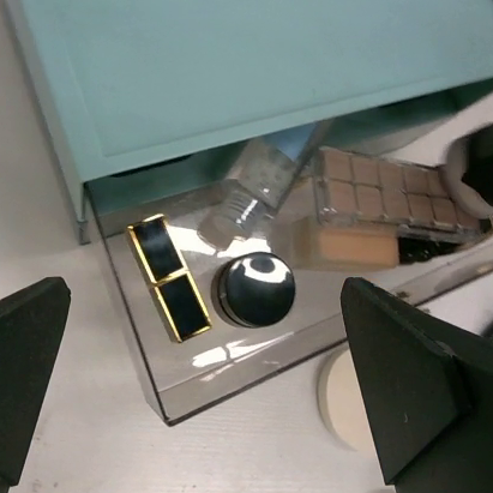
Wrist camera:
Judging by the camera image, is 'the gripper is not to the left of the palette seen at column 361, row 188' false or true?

false

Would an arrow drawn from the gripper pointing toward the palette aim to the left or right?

right

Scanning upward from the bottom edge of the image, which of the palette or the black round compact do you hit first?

the black round compact

